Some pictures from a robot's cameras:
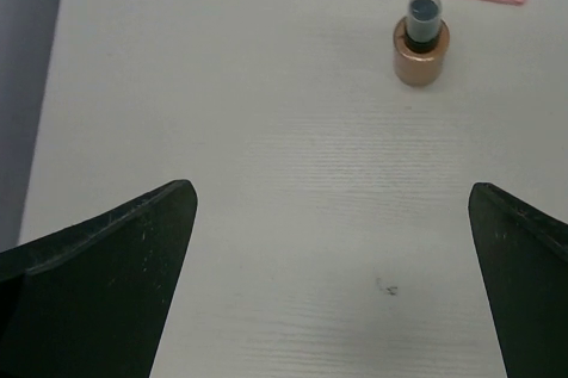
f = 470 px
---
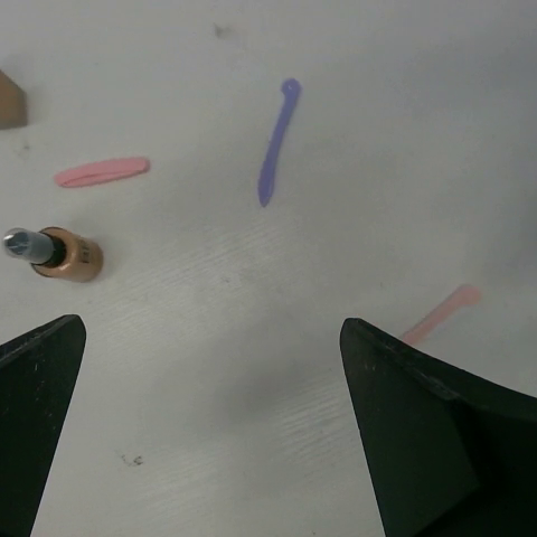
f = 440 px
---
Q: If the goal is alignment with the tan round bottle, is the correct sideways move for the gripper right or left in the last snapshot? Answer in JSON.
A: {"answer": "left"}
